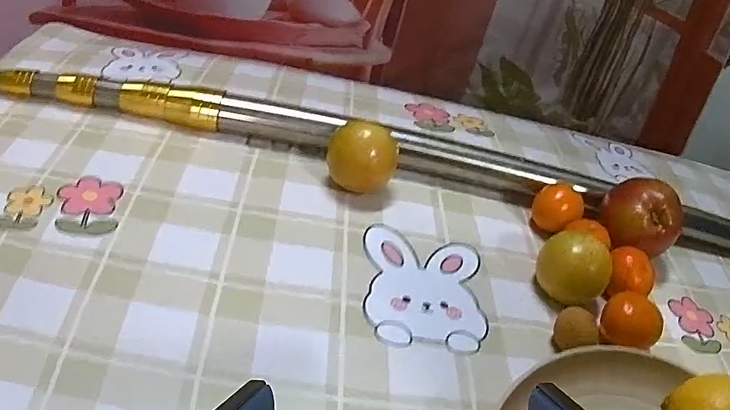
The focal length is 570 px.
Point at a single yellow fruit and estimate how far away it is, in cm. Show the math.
Location: (363, 157)
Edges: (353, 194), (370, 121)
Apparent size = √((370 − 353)² + (194 − 121)²) = 75 px
Physical size ≈ 4.7 cm
Distance from the camera = focal length × physical size ÷ apparent size = 570 × 4.7 ÷ 75 = 35.7 cm
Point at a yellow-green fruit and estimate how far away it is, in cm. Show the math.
Location: (573, 267)
Edges: (545, 241), (600, 296)
Apparent size = √((600 − 545)² + (296 − 241)²) = 78 px
Physical size ≈ 4.7 cm
Distance from the camera = focal length × physical size ÷ apparent size = 570 × 4.7 ÷ 78 = 34.3 cm
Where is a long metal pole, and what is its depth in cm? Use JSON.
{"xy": [470, 164], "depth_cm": 40.5}
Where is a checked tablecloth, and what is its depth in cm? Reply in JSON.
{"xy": [120, 289], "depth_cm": 25.9}
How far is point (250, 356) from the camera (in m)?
0.254
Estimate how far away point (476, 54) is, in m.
0.712
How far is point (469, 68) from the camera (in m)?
0.725
